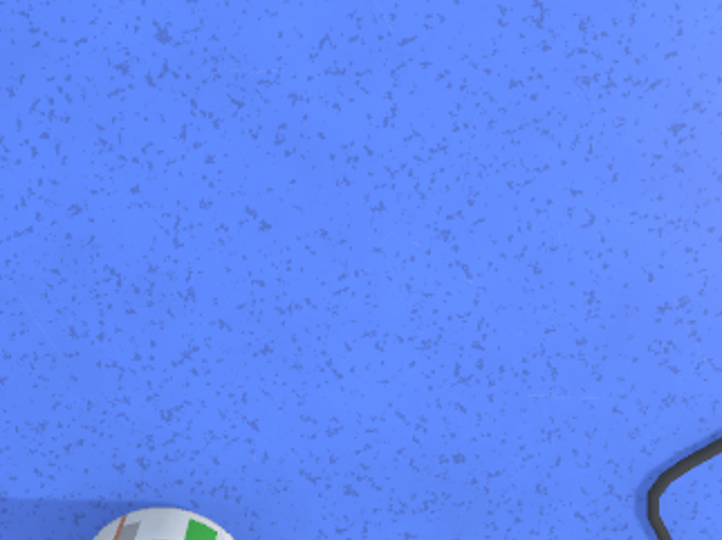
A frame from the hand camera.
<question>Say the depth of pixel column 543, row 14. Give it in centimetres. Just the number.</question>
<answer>31.4</answer>
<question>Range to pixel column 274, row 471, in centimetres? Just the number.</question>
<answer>35.3</answer>
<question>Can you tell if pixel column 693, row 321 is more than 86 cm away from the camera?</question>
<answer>No.</answer>
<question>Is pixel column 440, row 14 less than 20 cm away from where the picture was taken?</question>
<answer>No.</answer>
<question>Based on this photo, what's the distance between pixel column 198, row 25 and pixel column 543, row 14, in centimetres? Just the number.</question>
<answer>12.4</answer>
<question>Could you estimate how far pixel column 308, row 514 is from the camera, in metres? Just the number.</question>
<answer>0.359</answer>
